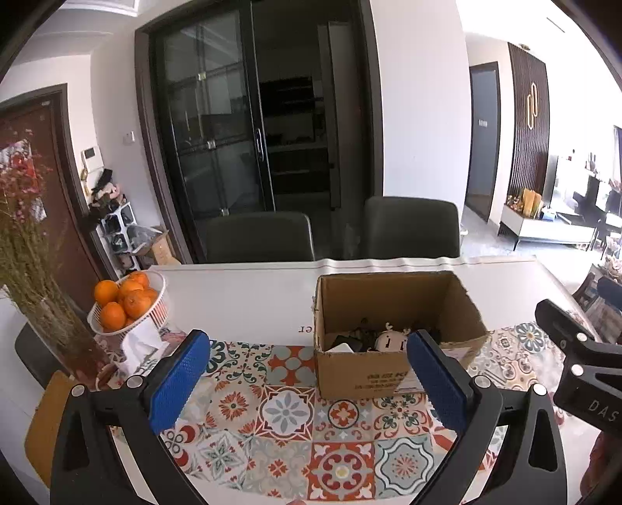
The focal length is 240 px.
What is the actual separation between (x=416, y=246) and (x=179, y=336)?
79.4 centimetres

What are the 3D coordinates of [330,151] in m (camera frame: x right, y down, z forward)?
(0.151, -0.780, 1.518)

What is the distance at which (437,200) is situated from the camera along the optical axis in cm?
78.3

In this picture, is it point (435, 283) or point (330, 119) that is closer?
point (435, 283)

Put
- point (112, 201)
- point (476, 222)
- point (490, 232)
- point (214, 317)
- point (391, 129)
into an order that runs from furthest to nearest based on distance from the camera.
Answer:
1. point (476, 222)
2. point (490, 232)
3. point (112, 201)
4. point (391, 129)
5. point (214, 317)

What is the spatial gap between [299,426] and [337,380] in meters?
0.114

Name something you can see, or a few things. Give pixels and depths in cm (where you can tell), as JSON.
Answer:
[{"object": "white charger", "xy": [342, 347]}, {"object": "cardboard box", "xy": [388, 338], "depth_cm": 39.8}, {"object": "table", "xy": [252, 288], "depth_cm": 63.0}, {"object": "patterned tile mat", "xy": [287, 411], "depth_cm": 34.2}]

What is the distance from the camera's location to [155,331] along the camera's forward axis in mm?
361

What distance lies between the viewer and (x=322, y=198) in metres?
3.274

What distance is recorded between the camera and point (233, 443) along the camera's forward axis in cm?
29.1

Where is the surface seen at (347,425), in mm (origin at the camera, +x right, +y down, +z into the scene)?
(62, 255, 313)

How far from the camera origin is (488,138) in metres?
2.540

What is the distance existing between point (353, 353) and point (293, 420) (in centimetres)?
18.1

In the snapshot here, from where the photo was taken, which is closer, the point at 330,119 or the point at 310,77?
the point at 330,119

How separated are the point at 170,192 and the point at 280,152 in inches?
76.98

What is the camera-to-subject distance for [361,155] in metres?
1.475

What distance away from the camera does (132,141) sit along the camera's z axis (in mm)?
1241

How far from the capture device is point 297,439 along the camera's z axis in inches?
11.73
